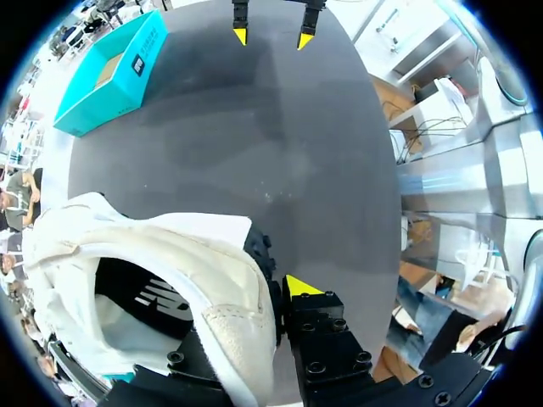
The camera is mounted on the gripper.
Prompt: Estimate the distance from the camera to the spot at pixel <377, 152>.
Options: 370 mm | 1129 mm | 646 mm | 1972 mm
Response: 370 mm

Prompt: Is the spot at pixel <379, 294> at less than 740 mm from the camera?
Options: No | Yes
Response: Yes

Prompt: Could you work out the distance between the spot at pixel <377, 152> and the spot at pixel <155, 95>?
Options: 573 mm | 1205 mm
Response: 573 mm

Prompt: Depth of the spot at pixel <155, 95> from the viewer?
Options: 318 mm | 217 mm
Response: 318 mm

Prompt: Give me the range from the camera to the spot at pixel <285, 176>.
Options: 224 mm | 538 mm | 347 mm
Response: 347 mm

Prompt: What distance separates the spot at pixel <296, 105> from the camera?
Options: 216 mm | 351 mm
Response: 351 mm

